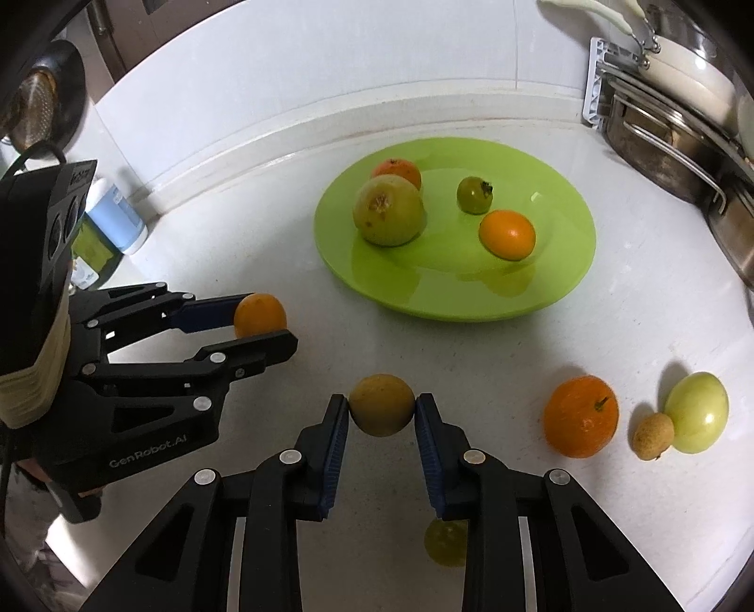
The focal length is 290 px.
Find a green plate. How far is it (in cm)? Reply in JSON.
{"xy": [443, 275], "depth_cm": 17.9}
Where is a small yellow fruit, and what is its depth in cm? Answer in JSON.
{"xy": [381, 400], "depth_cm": 11.1}
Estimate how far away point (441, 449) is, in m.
0.082
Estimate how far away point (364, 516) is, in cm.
12.3
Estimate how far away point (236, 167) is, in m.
0.331
